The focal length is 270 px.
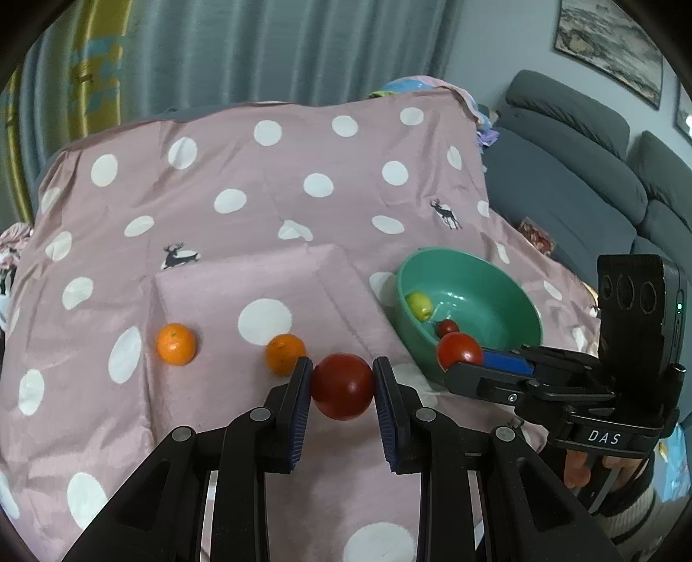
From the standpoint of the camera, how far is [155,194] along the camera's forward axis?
434 millimetres

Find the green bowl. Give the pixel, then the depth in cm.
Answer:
(506, 285), 34.1 cm

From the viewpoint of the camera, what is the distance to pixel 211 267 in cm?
33.2

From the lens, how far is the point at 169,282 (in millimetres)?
302

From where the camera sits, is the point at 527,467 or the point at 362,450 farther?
the point at 362,450

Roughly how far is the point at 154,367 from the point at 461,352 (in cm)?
28.5

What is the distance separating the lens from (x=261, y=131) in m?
0.51

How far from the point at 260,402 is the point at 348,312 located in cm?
14.9

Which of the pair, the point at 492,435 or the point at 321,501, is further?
the point at 321,501

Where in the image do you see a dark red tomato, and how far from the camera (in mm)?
(342, 392), 104 mm

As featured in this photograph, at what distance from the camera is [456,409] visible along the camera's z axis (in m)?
0.25

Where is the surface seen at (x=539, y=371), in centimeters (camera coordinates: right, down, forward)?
(13.4, 5.2, 14.0)

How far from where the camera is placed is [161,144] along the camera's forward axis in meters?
0.40

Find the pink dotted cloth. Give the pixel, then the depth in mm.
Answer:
[260,225], 457 mm

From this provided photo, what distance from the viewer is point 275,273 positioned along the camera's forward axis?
1.191 feet

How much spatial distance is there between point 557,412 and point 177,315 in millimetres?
373

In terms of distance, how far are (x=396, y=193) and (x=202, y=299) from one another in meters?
0.50

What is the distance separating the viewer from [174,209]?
17.78 inches

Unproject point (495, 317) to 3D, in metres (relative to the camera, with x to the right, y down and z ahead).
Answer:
(0.235, 0.035, 0.362)

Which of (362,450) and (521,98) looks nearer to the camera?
(362,450)

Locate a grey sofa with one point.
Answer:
(606,164)
